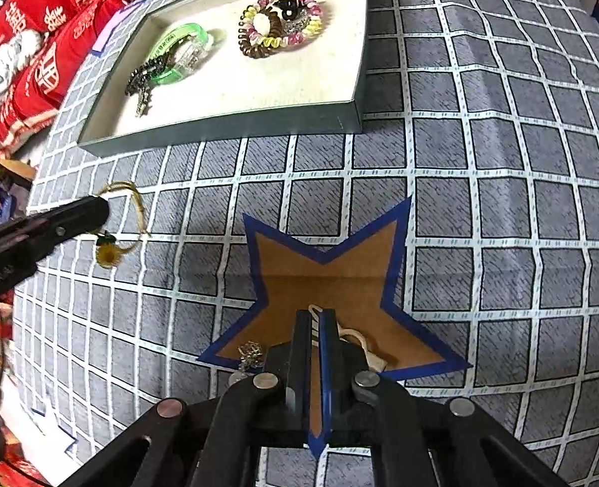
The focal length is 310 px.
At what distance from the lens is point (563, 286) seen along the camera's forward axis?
131 millimetres

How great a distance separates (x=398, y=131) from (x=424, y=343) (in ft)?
0.431

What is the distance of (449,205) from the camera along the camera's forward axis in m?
0.165

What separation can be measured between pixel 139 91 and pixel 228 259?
23.5 cm

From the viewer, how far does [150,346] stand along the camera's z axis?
0.211 m

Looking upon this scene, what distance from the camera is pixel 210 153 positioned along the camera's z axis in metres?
0.228

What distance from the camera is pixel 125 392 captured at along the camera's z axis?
0.212m

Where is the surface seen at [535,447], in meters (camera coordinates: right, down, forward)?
(0.141, 0.124, 0.113)

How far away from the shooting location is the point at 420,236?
16.7cm

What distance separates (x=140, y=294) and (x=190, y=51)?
232 millimetres

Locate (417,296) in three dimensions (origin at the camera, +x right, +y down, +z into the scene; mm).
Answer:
(65, 29, 161)

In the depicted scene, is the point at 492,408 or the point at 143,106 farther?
the point at 143,106

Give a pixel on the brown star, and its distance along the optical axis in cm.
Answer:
(335, 281), 17.7 cm

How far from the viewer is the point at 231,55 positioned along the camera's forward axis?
0.246 metres

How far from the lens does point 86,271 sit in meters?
0.254

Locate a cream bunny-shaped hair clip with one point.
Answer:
[357,337]

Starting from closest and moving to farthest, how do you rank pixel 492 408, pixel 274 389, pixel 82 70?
pixel 274 389, pixel 492 408, pixel 82 70

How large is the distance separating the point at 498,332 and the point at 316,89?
204 millimetres
